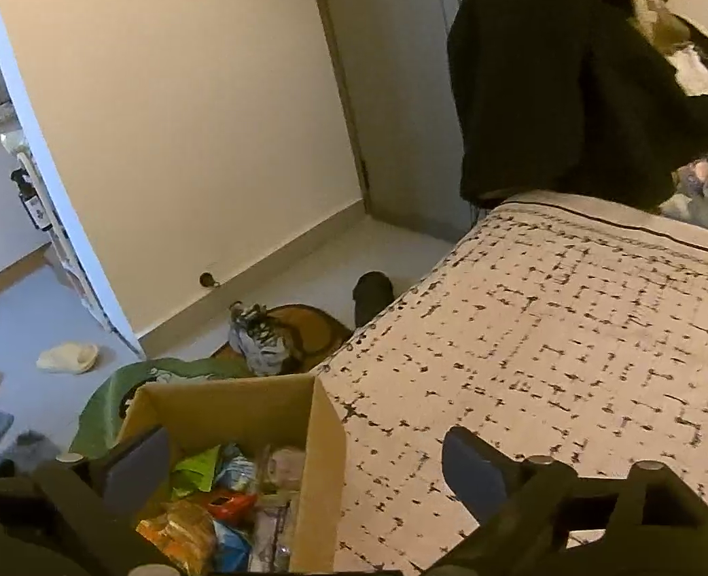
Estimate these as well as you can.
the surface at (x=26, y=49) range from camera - 86 centimetres
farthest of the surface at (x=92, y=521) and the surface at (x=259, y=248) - the surface at (x=259, y=248)
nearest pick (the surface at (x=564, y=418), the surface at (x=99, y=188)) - the surface at (x=564, y=418)
